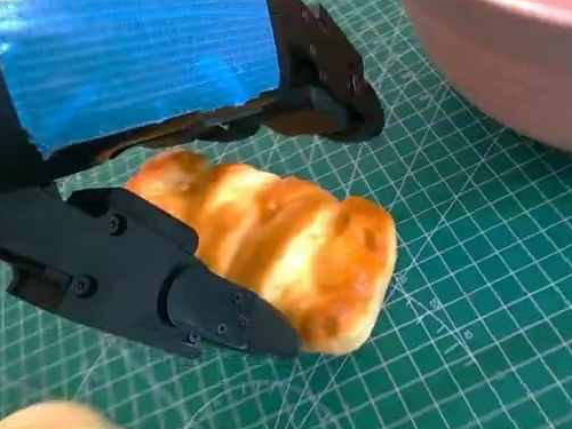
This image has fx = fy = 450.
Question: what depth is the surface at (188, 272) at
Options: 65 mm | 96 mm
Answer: 96 mm

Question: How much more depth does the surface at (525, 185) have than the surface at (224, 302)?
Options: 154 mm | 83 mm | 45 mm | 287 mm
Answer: 83 mm

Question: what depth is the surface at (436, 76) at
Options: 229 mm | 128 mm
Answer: 229 mm

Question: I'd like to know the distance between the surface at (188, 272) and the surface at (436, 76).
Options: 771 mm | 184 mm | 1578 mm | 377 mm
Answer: 184 mm

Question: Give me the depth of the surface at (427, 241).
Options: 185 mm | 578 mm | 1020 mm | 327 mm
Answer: 185 mm

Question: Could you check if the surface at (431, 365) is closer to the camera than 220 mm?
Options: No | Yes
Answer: Yes

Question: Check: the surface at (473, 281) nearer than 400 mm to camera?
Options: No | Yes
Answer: Yes

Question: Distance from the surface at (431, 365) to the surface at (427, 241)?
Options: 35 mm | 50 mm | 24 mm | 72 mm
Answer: 50 mm

